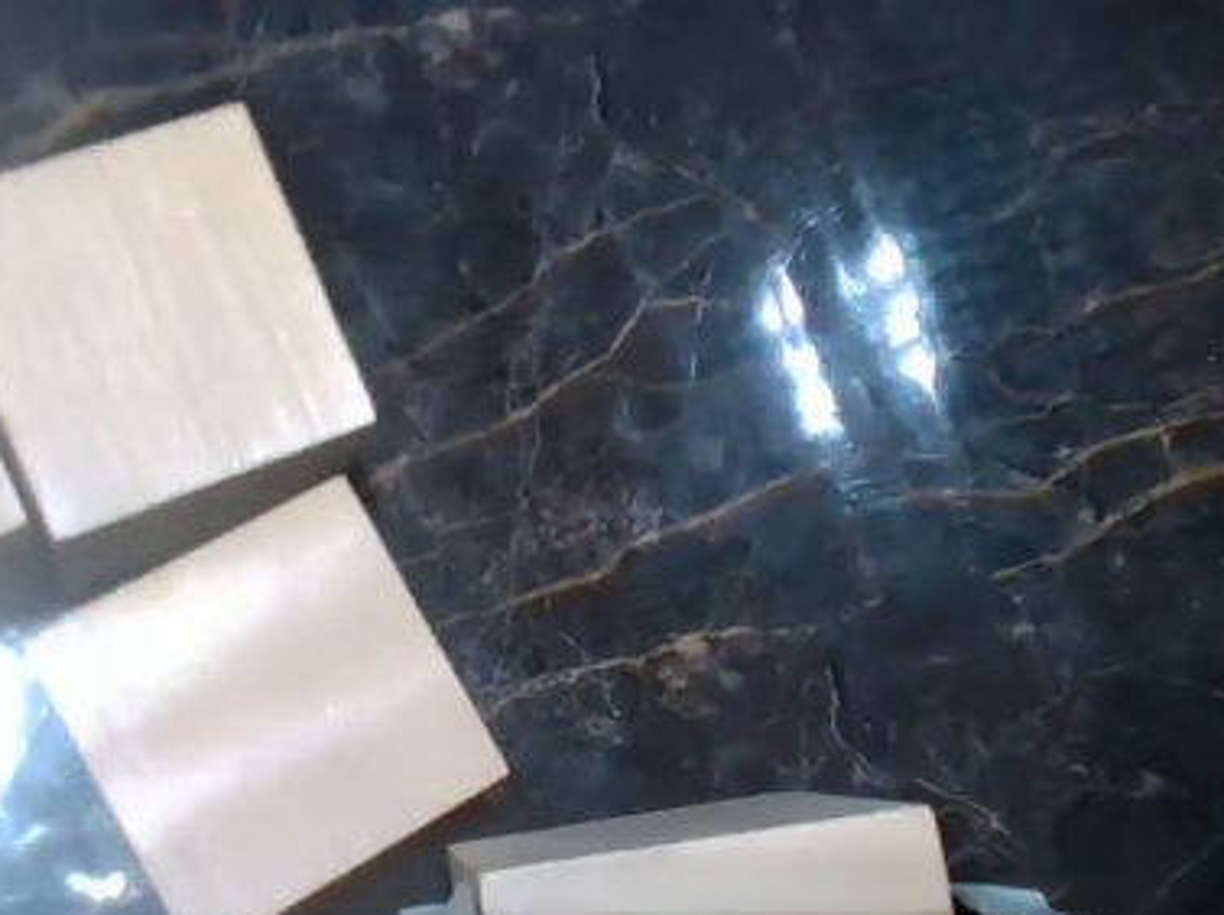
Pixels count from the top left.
The camera is separated from the block at [251, 683] by ten inches.
Edge to edge, the block at [251, 683] spans two inches.
